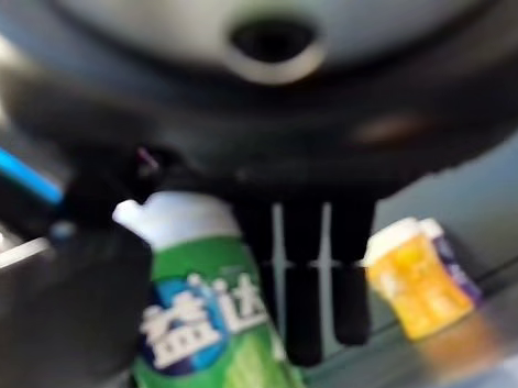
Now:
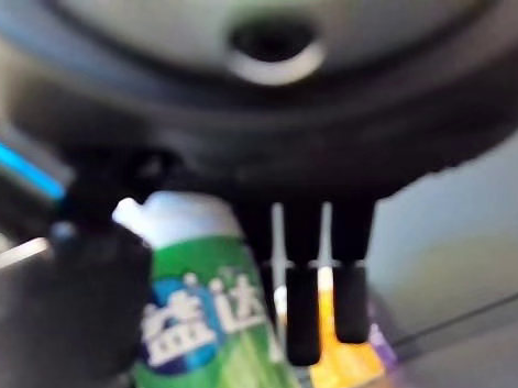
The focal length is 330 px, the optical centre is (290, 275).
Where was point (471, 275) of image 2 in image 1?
out of view
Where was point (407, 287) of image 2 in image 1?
[484, 224]
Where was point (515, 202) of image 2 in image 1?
out of view
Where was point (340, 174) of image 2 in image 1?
on the gripper
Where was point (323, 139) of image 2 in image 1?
on the gripper
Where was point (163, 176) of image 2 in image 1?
on the gripper
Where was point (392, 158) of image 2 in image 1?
on the gripper
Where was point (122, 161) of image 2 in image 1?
on the gripper
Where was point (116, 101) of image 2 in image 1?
on the gripper
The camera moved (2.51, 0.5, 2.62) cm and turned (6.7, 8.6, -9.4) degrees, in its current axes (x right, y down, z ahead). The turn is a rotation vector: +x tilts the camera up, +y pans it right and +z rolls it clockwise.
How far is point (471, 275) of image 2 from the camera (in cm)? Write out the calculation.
Match in image 1: out of view, so can't triangulate
Depth ≈ 26.6 cm
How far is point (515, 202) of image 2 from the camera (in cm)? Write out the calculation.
Match in image 1: out of view, so can't triangulate
Depth ≈ 25.0 cm
